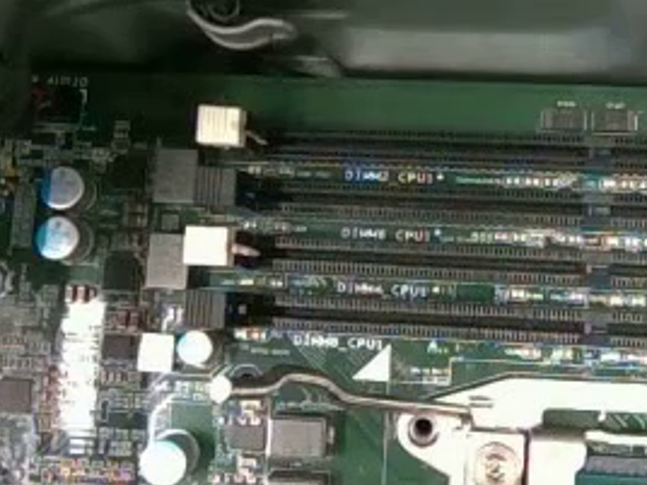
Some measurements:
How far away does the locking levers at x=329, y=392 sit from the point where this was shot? about 172 millimetres
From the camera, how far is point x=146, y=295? about 178 millimetres
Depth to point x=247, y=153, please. about 172 millimetres
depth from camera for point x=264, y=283 about 173 millimetres
